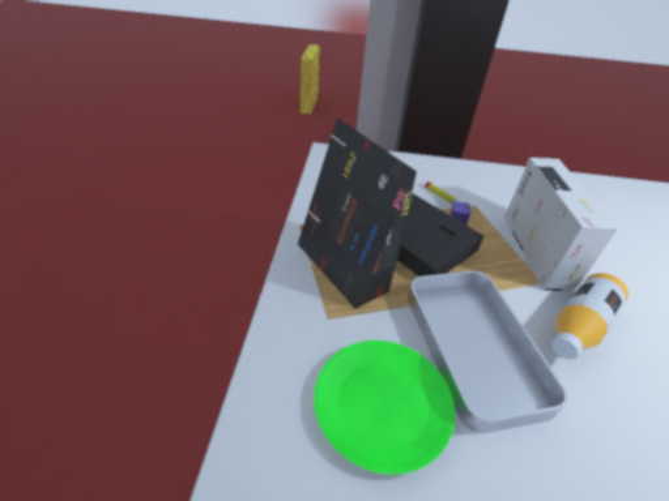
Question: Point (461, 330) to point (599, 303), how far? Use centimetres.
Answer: About 17.4 centimeters

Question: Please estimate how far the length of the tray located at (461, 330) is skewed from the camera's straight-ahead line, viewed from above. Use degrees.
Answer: About 15°

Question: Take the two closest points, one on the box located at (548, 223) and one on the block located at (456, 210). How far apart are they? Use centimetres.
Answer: About 7.3 centimeters

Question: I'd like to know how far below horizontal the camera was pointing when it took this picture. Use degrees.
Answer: About 42°

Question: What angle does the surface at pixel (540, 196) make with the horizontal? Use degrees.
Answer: About 90°

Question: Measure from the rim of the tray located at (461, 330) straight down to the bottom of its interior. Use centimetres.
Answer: About 2.5 centimeters

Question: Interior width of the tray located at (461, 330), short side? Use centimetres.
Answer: About 11.4 centimeters

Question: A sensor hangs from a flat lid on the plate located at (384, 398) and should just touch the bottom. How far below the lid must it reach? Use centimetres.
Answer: About 0.8 centimeters

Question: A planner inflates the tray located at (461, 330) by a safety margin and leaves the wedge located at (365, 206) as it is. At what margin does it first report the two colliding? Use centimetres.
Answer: About 2.7 centimeters

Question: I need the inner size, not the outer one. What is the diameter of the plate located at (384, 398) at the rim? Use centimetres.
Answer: About 14.8 centimeters

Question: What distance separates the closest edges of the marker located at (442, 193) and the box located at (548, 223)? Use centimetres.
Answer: About 6.6 centimeters

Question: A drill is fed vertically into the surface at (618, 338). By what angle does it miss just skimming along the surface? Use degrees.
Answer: About 90°

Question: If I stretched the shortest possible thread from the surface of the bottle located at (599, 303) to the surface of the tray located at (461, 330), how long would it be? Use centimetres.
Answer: About 2.5 centimeters

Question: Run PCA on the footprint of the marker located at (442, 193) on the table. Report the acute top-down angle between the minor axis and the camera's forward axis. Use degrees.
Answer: About 52°

